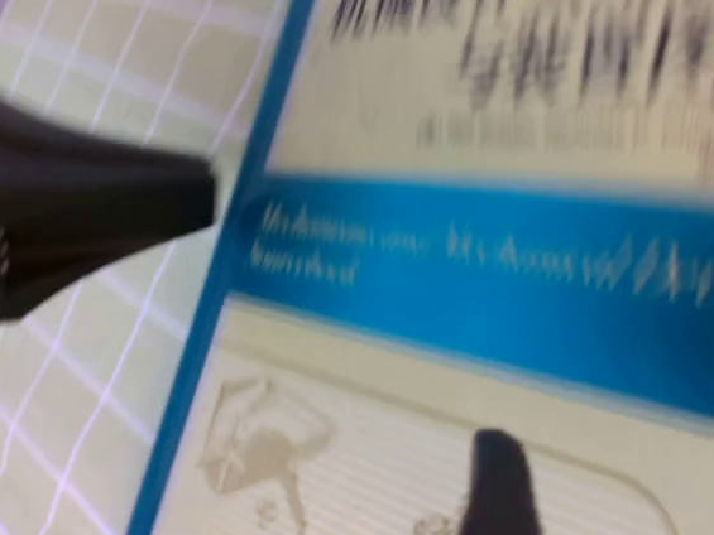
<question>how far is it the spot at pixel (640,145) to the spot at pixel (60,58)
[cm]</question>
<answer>About 33.2 centimeters.</answer>
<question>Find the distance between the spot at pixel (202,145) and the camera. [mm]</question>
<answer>About 324 millimeters.</answer>
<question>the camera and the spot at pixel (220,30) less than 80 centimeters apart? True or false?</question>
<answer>True.</answer>
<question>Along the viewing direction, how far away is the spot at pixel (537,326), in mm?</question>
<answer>About 190 millimeters.</answer>
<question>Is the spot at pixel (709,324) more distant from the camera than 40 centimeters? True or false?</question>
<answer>False.</answer>
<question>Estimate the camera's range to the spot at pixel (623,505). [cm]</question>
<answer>About 16.8 centimeters.</answer>
